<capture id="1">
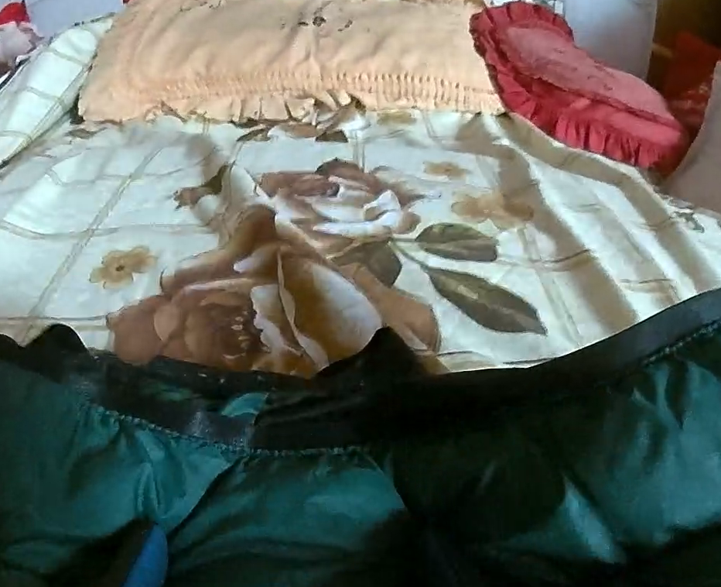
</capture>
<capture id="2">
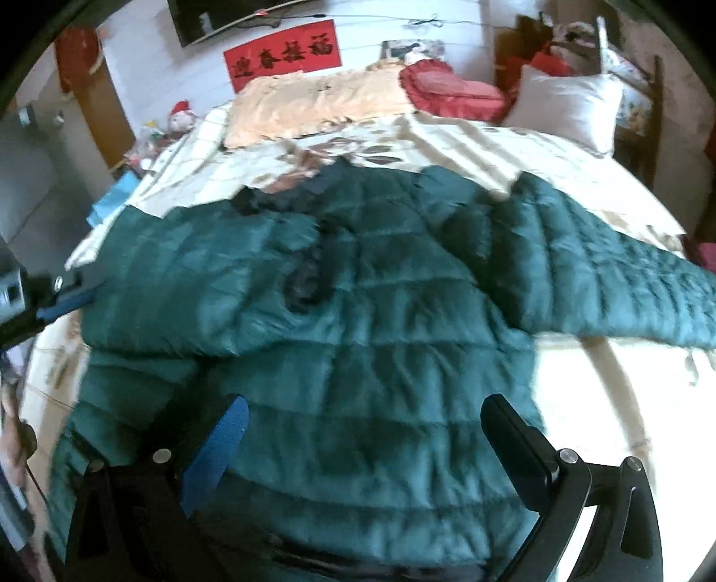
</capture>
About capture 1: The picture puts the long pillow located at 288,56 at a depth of 25.7 inches.
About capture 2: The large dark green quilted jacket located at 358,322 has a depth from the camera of 7.3 inches.
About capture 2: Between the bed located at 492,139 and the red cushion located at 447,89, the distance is 17.3 inches.
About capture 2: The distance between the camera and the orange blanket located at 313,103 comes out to 27.1 inches.
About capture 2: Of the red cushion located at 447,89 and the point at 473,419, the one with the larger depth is the red cushion located at 447,89.
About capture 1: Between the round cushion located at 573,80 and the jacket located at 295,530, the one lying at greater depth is the round cushion.
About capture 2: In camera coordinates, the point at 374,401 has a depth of 5.8 inches.
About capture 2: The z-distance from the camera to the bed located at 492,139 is 15.4 inches.
